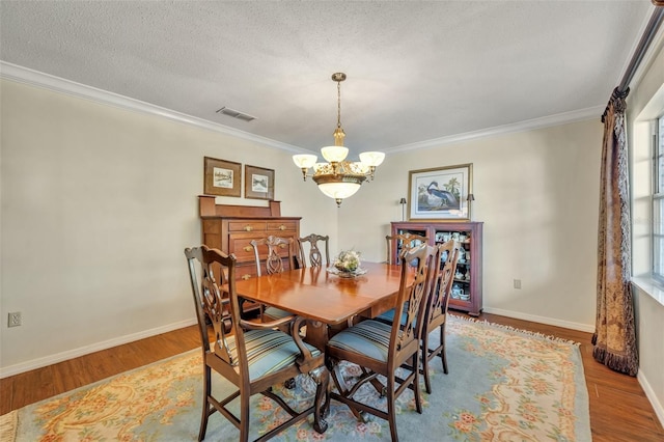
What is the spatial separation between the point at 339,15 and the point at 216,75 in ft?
3.91

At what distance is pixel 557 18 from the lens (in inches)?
68.2

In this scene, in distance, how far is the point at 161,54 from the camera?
212cm

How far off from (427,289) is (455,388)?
2.88 feet

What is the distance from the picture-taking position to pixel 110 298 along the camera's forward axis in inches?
112

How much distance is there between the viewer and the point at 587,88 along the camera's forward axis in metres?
2.63

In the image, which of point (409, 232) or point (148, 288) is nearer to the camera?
point (148, 288)

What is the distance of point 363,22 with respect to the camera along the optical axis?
1.77 meters

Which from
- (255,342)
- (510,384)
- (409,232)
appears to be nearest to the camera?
(255,342)

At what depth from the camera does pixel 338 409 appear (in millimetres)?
1882

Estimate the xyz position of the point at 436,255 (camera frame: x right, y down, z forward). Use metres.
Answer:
(0.64, 0.21, 1.80)

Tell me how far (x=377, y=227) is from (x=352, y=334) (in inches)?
124

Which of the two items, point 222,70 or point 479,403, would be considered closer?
point 479,403

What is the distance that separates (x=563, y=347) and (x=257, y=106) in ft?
12.4

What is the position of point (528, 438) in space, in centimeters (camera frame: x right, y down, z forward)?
(110, 121, 165)

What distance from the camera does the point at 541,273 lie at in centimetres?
346

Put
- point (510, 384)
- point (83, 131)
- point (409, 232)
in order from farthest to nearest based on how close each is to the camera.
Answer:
point (409, 232) → point (83, 131) → point (510, 384)

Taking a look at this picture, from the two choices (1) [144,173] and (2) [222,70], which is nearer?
(2) [222,70]

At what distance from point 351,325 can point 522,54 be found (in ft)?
7.45

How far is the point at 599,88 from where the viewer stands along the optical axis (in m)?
2.63

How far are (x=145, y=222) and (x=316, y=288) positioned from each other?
215 cm

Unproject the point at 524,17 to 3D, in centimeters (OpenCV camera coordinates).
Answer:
(112, -119, 172)

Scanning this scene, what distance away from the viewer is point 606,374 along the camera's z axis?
2.31 m
